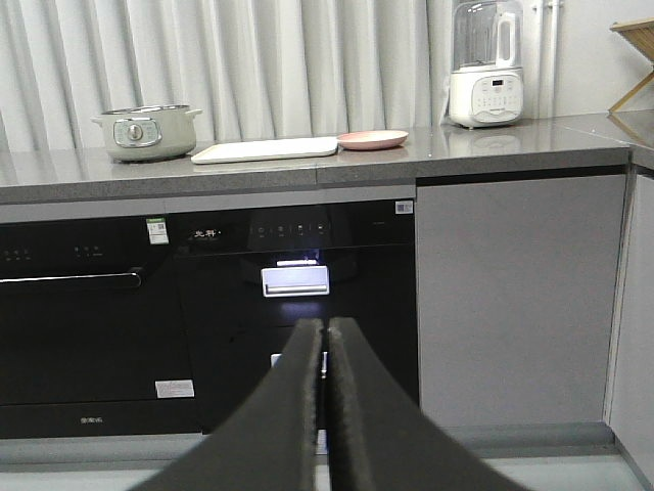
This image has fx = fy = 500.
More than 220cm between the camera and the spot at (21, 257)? no
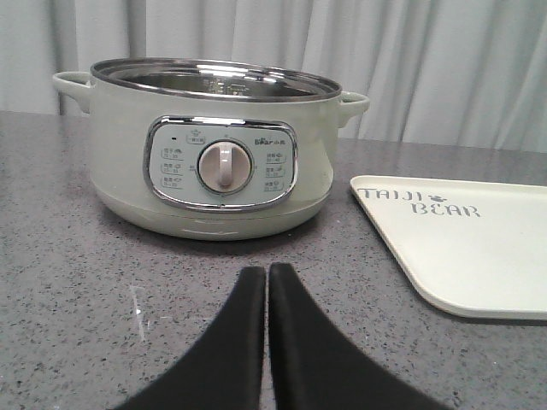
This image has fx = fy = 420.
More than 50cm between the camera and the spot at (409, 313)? no
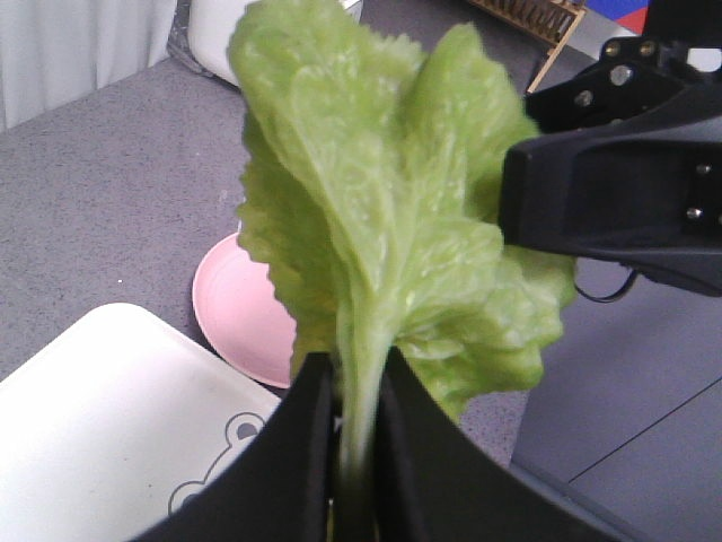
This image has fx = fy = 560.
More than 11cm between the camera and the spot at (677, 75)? yes
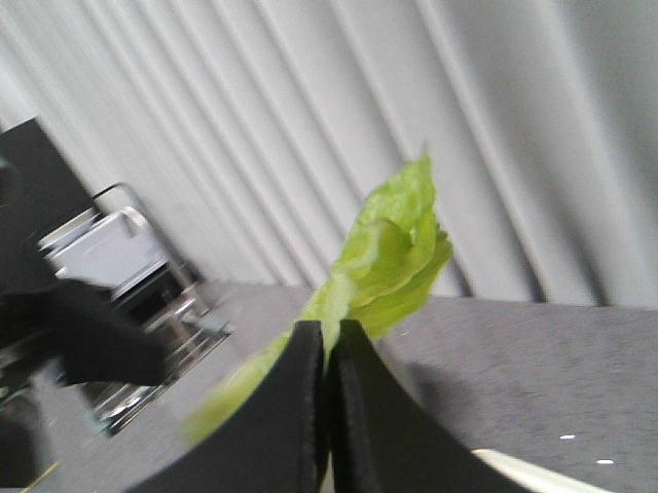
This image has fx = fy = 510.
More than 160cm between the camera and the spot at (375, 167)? no
